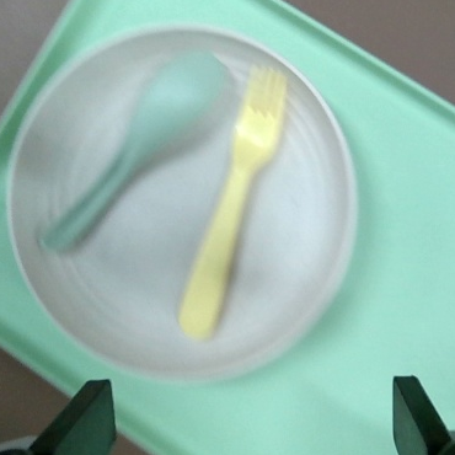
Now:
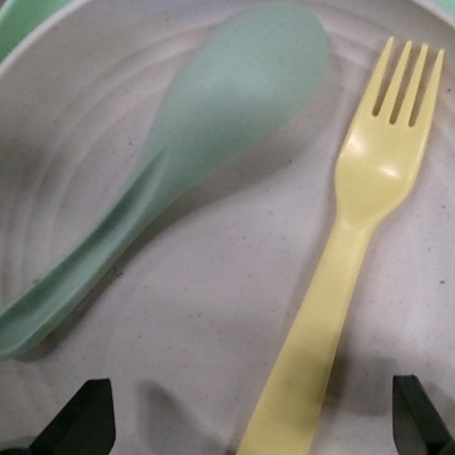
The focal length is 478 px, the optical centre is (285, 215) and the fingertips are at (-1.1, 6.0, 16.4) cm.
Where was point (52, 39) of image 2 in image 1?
[72, 74]
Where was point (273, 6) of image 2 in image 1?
[194, 53]
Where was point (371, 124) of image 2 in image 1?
[249, 116]
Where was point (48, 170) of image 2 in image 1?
[71, 145]
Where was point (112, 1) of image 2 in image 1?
[106, 54]
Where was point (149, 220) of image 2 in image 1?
[130, 174]
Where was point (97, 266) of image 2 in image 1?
[102, 199]
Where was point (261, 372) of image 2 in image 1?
[195, 255]
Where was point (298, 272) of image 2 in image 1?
[212, 198]
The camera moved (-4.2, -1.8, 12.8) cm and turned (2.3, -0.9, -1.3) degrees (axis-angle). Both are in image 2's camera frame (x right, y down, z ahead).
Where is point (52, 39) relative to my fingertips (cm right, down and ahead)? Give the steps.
Match in image 1: (72, 74)
Lens distortion: small
With the camera's turn undone = (72, 74) rotated by (-2.3, 0.9, 1.3) degrees = (86, 91)
Disparity in y = 91 − 39 = 52 px
Pixels from centre = 91 − 215 = -124 px
Depth = (focal length × move down − pixels from centre × move ahead) ÷ disparity = (478 × (-1.8) − (-124) × 12.8) ÷ 52 = (-860.4 − (-1587.2)) ÷ 52 = 726.8 ÷ 52 = 14.0 cm
Right of the camera = (x − centre x) × depth ÷ focal length = (52 − 285) × 14.0 ÷ 478 = -6.8 cm
Down from the camera = (y − centre y) × depth ÷ focal length = (39 − 215) × 14.0 ÷ 478 = -5.2 cm
From the fingertips = (right, down, depth) − fingertips = (-6.8, -5.2, 14.0) − (-1.1, 6.0, 16.4) = (-5.7, -11.2, -2.4) cm
Between the fingers? no
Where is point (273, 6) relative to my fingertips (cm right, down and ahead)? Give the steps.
Match in image 1: (194, 53)
Lens distortion: small
With the camera's turn undone = (194, 53) rotated by (-2.3, 0.9, 1.3) degrees = (206, 73)
Disparity in x = 206 − 273 = -67 px
Pixels from centre = 206 − 285 = -79 px
Depth = (focal length × move right − pixels from centre × move ahead) ÷ disparity = (478 × (-4.2) − (-79) × 12.8) ÷ (-67) = (-2007.6 − (-1011.2)) ÷ (-67) = -996.4 ÷ (-67) = 14.9 cm
Right of the camera = (x − centre x) × depth ÷ focal length = (273 − 285) × 14.9 ÷ 478 = -0.4 cm
Down from the camera = (y − centre y) × depth ÷ focal length = (6 − 215) × 14.9 ÷ 478 = -6.5 cm
From the fingertips = (right, down, depth) − fingertips = (-0.4, -6.5, 14.9) − (-1.1, 6.0, 16.4) = (0.7, -12.5, -1.5) cm
Between the fingers? no
